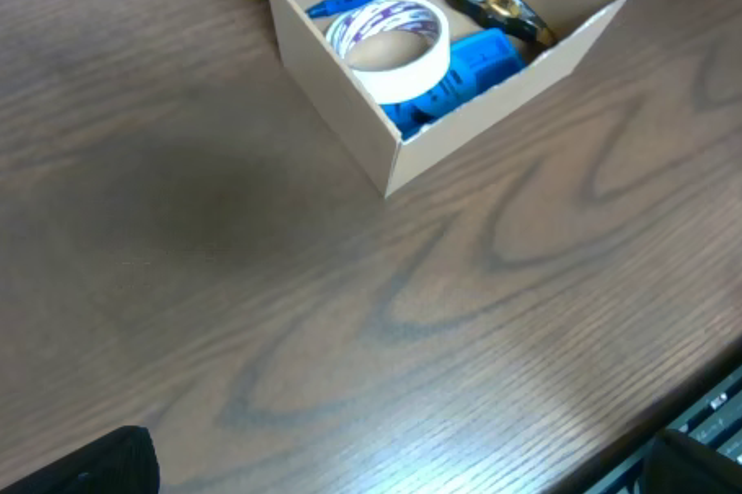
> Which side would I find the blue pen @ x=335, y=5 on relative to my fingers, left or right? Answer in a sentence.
Relative to the end effector, the blue pen @ x=335, y=5 falls on the left.
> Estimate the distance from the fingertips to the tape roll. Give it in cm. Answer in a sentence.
The gap between the jaw tips and the tape roll is about 38.3 cm.
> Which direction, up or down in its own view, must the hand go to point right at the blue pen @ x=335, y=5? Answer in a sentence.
Pointing the TCP at the blue pen @ x=335, y=5 means moving it in the image up.
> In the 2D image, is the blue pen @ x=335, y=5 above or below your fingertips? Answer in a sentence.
In the 2D image, the blue pen @ x=335, y=5 is above the fingertips.
